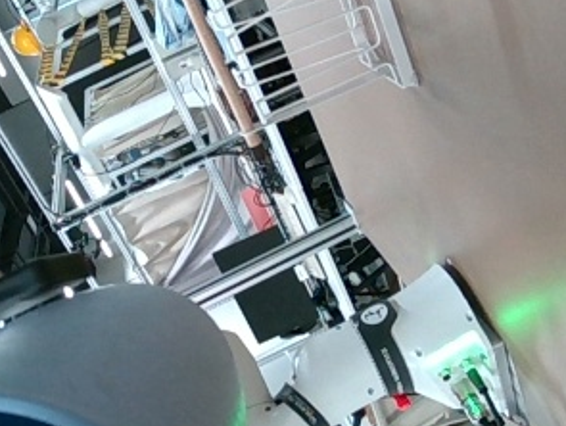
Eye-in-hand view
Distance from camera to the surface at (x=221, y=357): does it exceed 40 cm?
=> no
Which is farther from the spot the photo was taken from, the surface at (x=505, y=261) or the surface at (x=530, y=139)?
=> the surface at (x=505, y=261)
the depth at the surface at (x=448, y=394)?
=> roughly 98.9 cm
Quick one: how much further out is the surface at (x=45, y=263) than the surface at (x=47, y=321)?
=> roughly 8.2 cm
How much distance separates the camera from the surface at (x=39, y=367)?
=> roughly 13.1 cm
